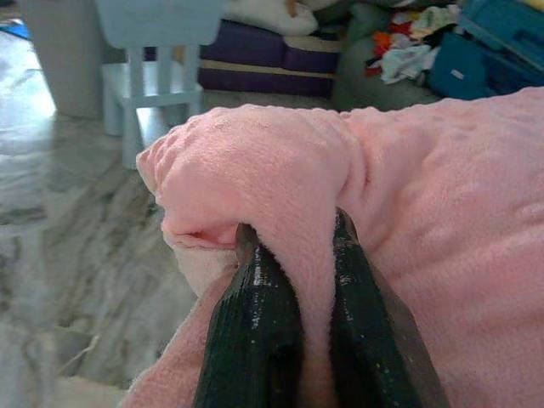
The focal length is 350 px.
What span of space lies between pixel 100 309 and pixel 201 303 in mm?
949

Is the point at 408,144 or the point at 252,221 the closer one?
the point at 252,221

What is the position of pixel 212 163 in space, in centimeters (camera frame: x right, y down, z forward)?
(-1.7, -1.1, 9.0)

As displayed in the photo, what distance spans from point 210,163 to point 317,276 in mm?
43

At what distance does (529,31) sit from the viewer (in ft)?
2.91

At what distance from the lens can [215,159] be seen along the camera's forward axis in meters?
0.09

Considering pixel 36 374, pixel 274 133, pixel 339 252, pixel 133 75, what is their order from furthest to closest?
pixel 133 75
pixel 36 374
pixel 274 133
pixel 339 252

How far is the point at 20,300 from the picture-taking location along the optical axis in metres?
0.87

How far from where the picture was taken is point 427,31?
52.89 inches

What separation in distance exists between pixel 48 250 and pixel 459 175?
1.12 metres

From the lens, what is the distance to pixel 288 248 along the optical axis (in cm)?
6.7

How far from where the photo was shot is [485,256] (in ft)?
0.29

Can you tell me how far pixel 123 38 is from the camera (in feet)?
3.13

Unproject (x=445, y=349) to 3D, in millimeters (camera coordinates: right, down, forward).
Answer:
(37, 31, 75)

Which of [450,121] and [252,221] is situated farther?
[450,121]

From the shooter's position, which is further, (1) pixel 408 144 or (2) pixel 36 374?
(2) pixel 36 374

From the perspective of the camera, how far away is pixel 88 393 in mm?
770

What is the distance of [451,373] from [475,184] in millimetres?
60

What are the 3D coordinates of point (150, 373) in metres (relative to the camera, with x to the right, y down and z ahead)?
(-0.026, 0.036, 0.073)

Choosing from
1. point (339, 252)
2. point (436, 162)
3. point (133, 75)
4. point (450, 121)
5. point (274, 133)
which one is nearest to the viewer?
point (339, 252)

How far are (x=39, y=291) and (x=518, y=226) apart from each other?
1.07 m

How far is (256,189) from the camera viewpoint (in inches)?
3.00

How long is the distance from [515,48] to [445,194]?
1.08m
